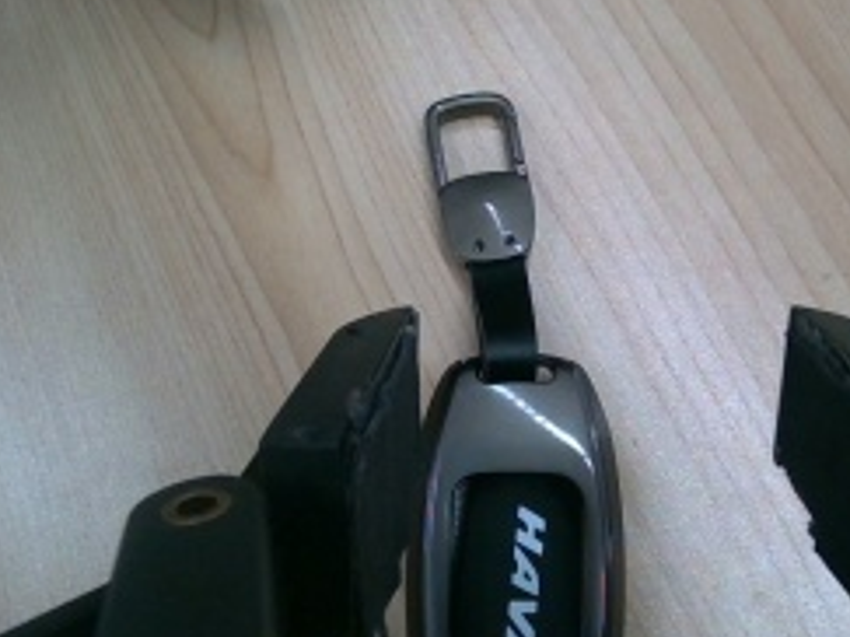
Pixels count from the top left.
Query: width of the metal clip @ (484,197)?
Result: Something like 2.0 cm.
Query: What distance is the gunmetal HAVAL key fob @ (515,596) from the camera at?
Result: It's 14.7 cm away.
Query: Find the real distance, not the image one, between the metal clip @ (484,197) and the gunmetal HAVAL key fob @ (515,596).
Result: Roughly 8.3 cm.
